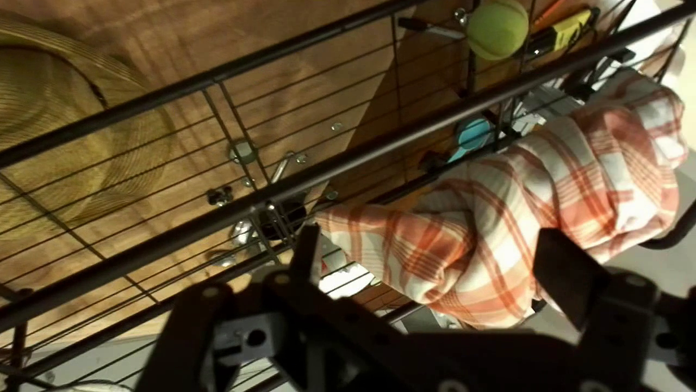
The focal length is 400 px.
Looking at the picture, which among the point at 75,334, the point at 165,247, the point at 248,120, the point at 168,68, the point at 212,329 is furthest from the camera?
the point at 75,334

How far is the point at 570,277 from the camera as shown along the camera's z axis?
5.26 inches

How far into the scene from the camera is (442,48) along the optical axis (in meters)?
0.644

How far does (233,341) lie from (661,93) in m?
0.350

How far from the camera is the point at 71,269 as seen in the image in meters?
0.633

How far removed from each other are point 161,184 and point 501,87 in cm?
50.1

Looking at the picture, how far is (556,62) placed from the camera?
300mm

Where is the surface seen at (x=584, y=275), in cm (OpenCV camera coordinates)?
(7.4, 2.5, 12.7)

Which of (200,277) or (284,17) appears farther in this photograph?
(200,277)

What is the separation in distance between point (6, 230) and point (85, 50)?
0.655 ft

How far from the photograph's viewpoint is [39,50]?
0.389 m

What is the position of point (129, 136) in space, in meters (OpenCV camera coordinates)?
(-0.276, -0.076, 0.497)

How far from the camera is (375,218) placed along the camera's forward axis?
0.974 ft

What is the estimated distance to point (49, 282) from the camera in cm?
63.3

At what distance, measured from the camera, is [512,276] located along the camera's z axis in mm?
301

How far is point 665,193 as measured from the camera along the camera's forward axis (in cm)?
30.7

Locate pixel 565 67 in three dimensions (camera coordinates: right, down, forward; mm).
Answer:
(161, -98, 300)

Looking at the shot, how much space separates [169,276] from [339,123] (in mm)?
429

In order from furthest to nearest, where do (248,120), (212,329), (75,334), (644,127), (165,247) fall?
(75,334) > (248,120) > (644,127) > (165,247) > (212,329)

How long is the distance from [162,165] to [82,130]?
196mm

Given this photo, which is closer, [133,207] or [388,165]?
[133,207]

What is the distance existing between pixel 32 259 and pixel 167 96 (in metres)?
0.416
